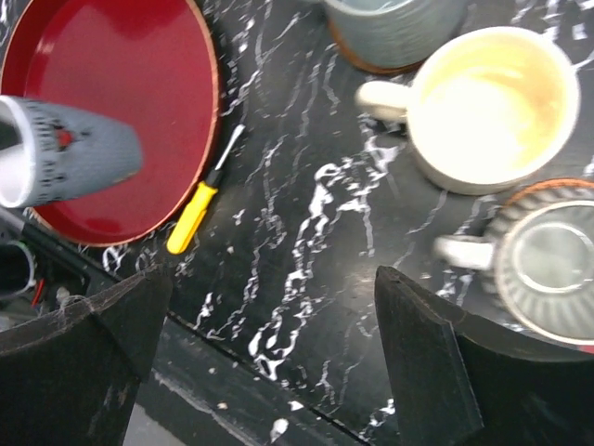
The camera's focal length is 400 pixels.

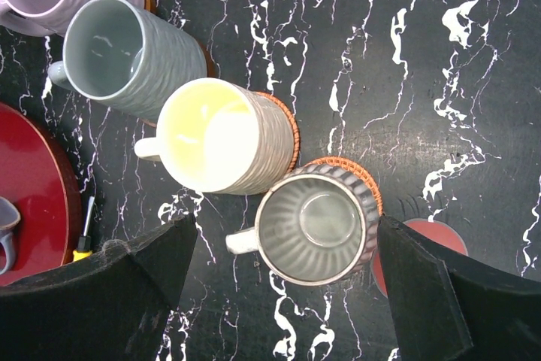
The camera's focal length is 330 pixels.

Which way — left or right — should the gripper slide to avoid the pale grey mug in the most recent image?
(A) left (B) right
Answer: B
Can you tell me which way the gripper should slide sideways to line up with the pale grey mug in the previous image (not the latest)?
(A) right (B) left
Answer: A
